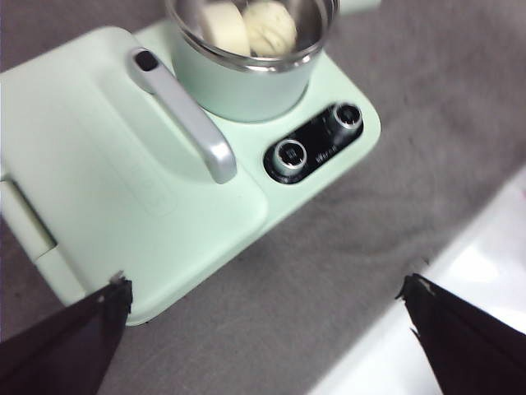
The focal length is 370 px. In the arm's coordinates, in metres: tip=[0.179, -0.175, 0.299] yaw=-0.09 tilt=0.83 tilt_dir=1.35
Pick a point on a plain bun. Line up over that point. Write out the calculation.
Plain bun: at (223, 24)
Where the gripper would land: (231, 352)
Error right in the image ≈ -0.026 m
Error up in the image ≈ 0.272 m
Image right, in the arm's axes = (cos(yaw), sin(yaw)) = (cos(-0.09), sin(-0.09)) = (0.996, -0.090)
Image up, in the arm's axes = (-sin(yaw), cos(yaw)) = (0.090, 0.996)
Move = error right × image right + error up × image up = -0.026 × (0.996, -0.090) + 0.272 × (0.090, 0.996) = (-0.001, 0.273) m
Goal = tip + move = (0.179, -0.175) + (-0.001, 0.273) = (0.178, 0.098) m
Length of the move = √((-0.001)² + 0.273²) = 0.273 m
Lined up before the move (within 0.02 m)? 0.273 ≥ 0.02, so no
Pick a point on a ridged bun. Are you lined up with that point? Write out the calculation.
Ridged bun: at (270, 25)
Where the gripper would land: (231, 352)
Error right in the image ≈ 0.021 m
Error up in the image ≈ 0.284 m
Image right, in the arm's axes = (cos(yaw), sin(yaw)) = (cos(-0.09), sin(-0.09)) = (0.996, -0.090)
Image up, in the arm's axes = (-sin(yaw), cos(yaw)) = (0.090, 0.996)
Move = error right × image right + error up × image up = 0.021 × (0.996, -0.090) + 0.284 × (0.090, 0.996) = (0.046, 0.281) m
Goal = tip + move = (0.179, -0.175) + (0.046, 0.281) = (0.225, 0.106) m
Length of the move = √(0.046² + 0.281²) = 0.285 m
Lined up (within 0.02 m)? 0.285 ≥ 0.02, so no
